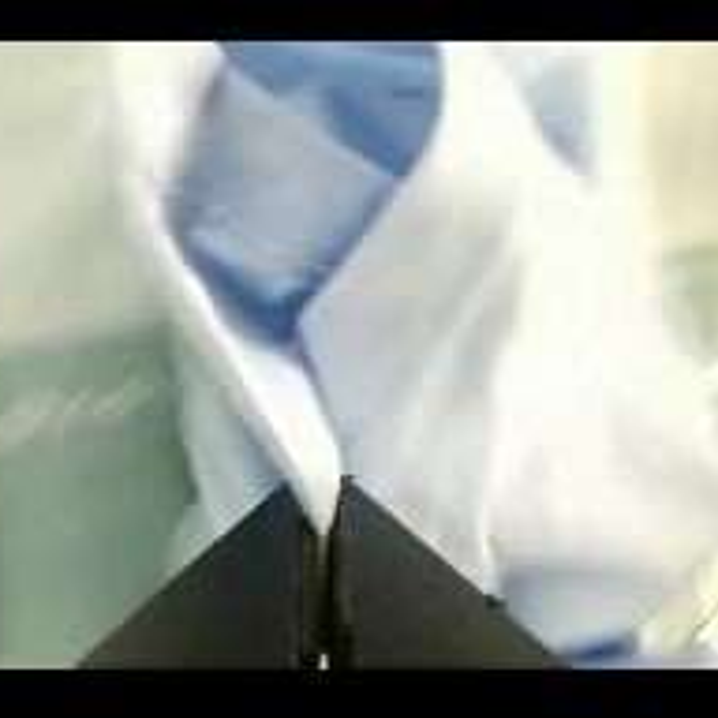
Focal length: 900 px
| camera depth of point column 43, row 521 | 9.6 inches |
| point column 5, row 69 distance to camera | 8.9 inches |
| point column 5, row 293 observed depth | 9.1 inches |
